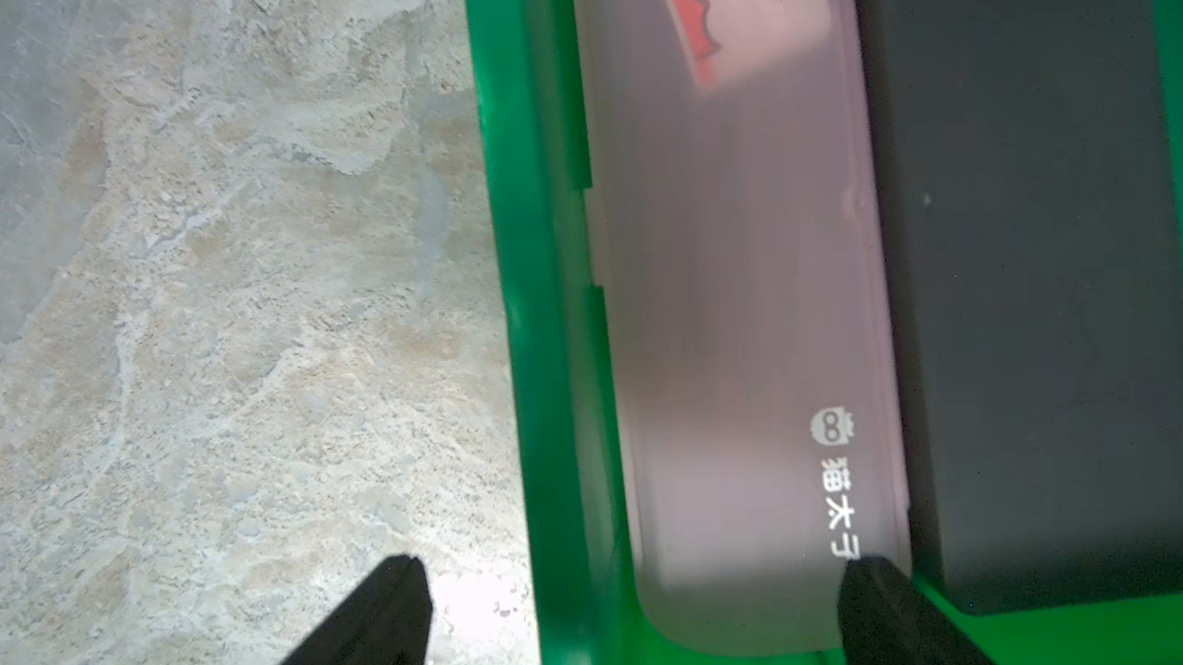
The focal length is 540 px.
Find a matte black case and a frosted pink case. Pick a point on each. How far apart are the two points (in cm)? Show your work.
Matte black case: at (1061, 498), depth ≈ 13.2 cm
Frosted pink case: at (736, 258), depth ≈ 13.8 cm
Difference across the image ≈ 9.6 cm
Depth difference = 13.8 - 13.2 = 0.6 cm
Distance = √(difference across the image² + depth difference²) = √(9.6² + 0.6²) = 9.6 cm
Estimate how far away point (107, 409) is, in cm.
17.0
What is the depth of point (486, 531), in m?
0.165
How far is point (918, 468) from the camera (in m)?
0.136
